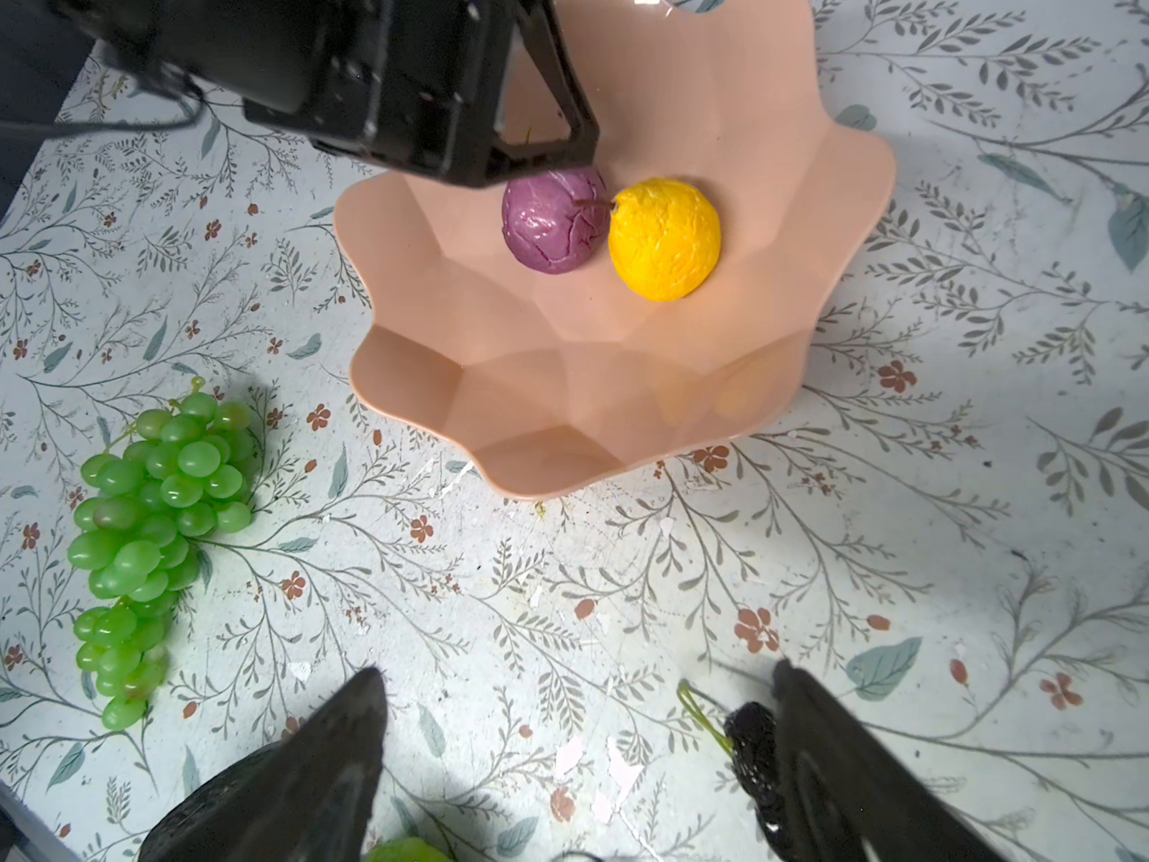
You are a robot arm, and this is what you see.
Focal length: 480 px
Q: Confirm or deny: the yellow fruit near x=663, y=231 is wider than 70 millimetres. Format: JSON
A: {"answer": false}
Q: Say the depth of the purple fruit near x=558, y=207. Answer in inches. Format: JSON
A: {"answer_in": 9.1}
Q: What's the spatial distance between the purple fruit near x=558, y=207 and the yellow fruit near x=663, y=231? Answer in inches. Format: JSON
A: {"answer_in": 2.1}
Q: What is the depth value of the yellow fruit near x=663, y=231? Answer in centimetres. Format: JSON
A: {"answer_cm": 21.6}
